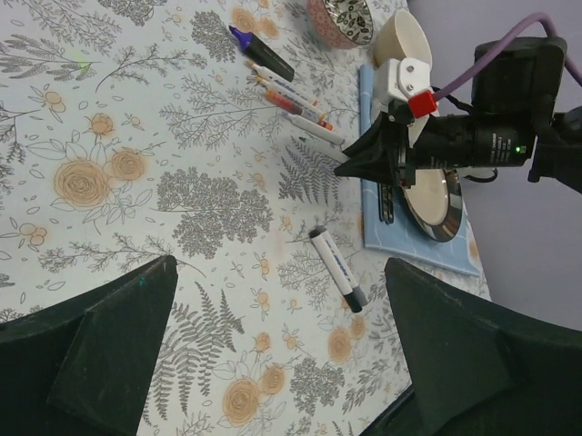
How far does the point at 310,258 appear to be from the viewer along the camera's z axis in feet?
1.405

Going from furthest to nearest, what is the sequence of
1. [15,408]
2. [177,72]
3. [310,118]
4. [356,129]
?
[356,129] → [310,118] → [177,72] → [15,408]

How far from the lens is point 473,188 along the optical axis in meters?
0.787

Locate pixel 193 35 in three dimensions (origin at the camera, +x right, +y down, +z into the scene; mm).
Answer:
(-98, -200, 382)

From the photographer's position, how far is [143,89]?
1.087 feet

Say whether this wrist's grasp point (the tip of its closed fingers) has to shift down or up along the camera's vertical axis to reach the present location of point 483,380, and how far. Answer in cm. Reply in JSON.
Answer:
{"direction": "down", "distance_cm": 1.7}

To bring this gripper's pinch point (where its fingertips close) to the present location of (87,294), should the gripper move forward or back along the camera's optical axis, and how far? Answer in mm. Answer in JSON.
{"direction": "back", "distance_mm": 50}

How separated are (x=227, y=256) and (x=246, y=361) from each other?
0.337ft

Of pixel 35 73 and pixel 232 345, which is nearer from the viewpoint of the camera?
pixel 35 73

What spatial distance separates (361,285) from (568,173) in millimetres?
260

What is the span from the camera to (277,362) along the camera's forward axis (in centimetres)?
36.8

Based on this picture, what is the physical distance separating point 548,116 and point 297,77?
0.959 ft

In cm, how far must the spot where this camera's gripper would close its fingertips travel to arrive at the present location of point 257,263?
23.0

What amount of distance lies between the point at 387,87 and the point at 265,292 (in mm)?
230

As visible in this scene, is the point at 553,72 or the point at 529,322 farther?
the point at 553,72

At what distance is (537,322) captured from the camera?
81 millimetres

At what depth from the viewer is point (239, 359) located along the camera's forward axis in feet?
1.114

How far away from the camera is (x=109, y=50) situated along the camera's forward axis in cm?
31.7

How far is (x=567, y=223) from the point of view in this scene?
68.0 cm

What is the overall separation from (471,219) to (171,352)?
73.0 cm

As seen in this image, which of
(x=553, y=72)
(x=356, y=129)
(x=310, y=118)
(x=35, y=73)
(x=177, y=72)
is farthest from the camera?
(x=356, y=129)

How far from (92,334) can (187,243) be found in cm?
24.8

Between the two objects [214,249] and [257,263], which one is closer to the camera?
[214,249]

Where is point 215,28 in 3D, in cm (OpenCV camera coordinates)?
(-7.8, -22.0, 40.4)

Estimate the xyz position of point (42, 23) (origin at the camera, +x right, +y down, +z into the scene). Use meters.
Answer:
(-0.195, -0.160, 0.285)

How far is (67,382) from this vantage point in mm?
76

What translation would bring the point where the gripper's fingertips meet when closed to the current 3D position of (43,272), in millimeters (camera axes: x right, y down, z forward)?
(-171, 19, 103)
